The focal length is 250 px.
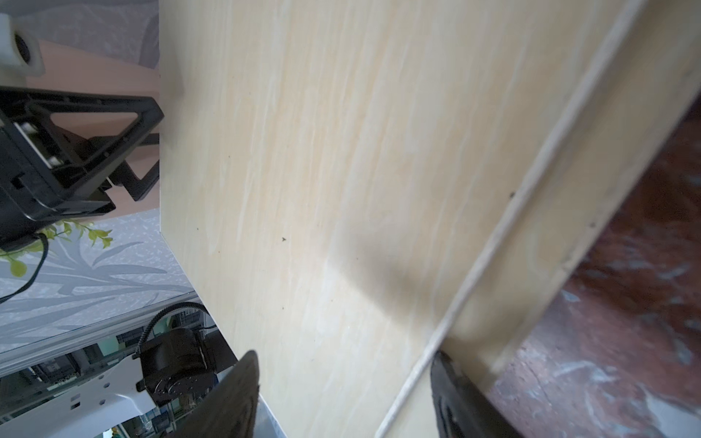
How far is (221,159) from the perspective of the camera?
0.184m

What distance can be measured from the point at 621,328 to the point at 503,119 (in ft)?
0.290

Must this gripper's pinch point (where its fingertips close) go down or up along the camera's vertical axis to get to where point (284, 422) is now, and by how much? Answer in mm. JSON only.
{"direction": "down", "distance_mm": 84}

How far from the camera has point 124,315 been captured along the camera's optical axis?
65.1 centimetres

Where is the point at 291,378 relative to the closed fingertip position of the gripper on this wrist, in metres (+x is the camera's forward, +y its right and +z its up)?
(0.068, -0.034, -0.047)

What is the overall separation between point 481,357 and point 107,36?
1.661ft

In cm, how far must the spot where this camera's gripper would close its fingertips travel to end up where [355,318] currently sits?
2.8

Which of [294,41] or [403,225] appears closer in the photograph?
[403,225]

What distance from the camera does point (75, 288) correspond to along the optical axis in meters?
0.542

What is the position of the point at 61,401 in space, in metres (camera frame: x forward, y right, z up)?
(0.304, -0.348, -0.209)

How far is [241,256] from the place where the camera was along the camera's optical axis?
18.4 centimetres

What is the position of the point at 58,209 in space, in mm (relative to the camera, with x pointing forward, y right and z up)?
(167, -193, 7)

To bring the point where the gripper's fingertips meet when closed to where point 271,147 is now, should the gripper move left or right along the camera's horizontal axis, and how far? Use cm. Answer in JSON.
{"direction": "left", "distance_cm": 4.2}

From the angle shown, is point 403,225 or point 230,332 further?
point 230,332

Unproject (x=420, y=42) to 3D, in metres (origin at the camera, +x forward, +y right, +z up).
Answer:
(0.080, 0.025, 0.054)

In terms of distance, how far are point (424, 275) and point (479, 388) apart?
44 mm

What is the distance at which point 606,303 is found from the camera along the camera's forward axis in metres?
0.092

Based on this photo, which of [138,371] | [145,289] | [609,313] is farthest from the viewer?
[145,289]

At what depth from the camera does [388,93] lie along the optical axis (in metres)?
0.090

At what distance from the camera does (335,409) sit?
14.0 cm

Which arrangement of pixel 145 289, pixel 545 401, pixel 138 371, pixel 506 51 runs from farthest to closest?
pixel 145 289, pixel 138 371, pixel 545 401, pixel 506 51

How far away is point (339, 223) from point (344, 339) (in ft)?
0.187

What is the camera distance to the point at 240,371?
0.080 meters

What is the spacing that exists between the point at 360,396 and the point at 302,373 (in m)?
0.045

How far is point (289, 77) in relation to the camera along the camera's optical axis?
0.408ft

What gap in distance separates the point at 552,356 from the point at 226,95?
0.225 metres

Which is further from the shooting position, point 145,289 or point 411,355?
point 145,289
